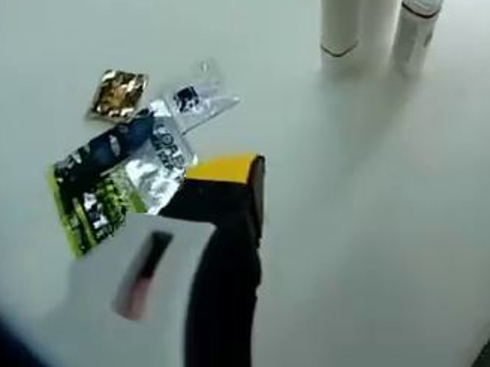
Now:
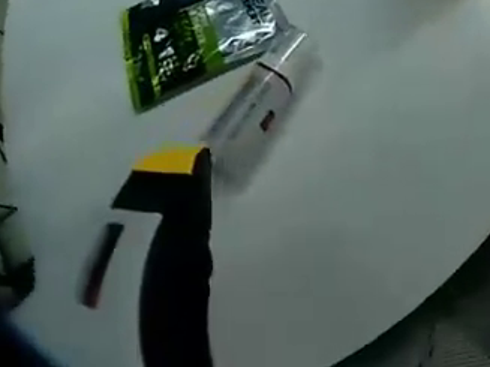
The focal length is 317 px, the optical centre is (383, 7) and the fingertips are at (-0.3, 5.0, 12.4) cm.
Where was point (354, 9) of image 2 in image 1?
[284, 158]
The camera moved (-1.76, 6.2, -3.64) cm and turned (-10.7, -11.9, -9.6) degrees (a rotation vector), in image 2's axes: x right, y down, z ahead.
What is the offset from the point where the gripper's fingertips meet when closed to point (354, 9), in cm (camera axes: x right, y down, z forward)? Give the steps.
In image 1: (284, 158)
Lens distortion: too large to triangulate
Estimated depth ≈ 28.8 cm
Right of the camera = (x − centre x) × depth ÷ focal length = (354 − 383) × 28.8 ÷ 317 = -2.6 cm
Down from the camera = (y − centre y) × depth ÷ focal length = (9 − 7) × 28.8 ÷ 317 = 0.2 cm
From the fingertips = (right, down, depth) − fingertips = (-2.6, 0.2, 28.8) − (-0.3, 5.0, 12.4) = (-2.3, -4.8, 16.4) cm
Between the fingers? no
